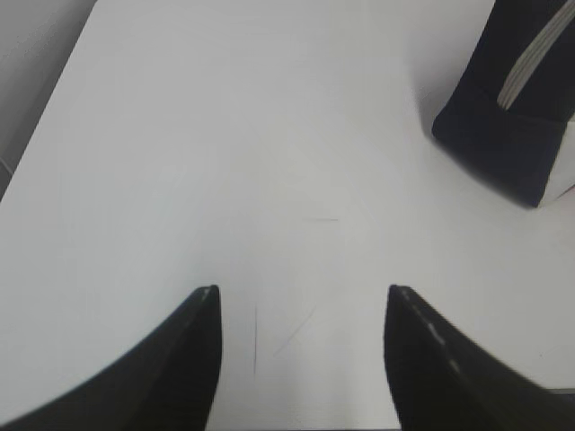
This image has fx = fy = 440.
proximity winner the spot at pixel column 50, row 24 vs the spot at pixel column 508, row 45: The spot at pixel column 508, row 45.
proximity winner the spot at pixel column 231, row 386 vs the spot at pixel column 3, row 136: The spot at pixel column 231, row 386.
proximity winner the spot at pixel column 381, row 295 vs the spot at pixel column 435, row 116: The spot at pixel column 381, row 295.
